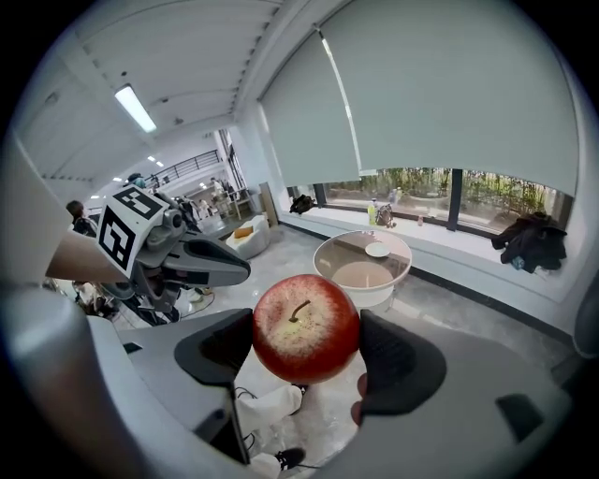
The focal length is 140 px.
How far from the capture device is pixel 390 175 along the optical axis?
1.290 m

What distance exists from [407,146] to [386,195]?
651 millimetres

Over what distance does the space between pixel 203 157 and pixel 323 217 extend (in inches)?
352.75

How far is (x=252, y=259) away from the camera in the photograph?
88.94 inches

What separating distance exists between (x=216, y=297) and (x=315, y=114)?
2638 mm

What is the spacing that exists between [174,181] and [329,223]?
9.508 metres

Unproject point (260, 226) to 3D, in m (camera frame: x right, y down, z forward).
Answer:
(-0.679, -0.223, 2.351)

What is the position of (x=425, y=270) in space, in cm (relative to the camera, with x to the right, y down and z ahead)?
(109.5, 27.1, 98.9)

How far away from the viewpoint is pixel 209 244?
0.620ft

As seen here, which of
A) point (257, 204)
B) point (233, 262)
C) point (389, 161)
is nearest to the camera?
point (233, 262)

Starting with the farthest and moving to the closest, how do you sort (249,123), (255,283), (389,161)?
1. (249,123)
2. (255,283)
3. (389,161)

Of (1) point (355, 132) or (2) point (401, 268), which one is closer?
(2) point (401, 268)

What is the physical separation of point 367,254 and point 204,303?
1.984m

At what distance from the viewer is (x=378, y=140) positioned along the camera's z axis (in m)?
1.038

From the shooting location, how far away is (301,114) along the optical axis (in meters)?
1.548

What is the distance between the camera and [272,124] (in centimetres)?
214.5

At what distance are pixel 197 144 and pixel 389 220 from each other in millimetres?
10158

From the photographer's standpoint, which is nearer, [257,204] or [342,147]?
[342,147]

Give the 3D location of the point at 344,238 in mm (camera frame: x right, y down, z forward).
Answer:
(370, -15, 1150)

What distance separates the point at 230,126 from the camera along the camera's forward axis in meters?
2.912

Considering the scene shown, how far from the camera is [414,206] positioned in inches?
47.82

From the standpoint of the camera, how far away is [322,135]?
4.895 ft

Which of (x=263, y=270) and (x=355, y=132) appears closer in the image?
(x=355, y=132)
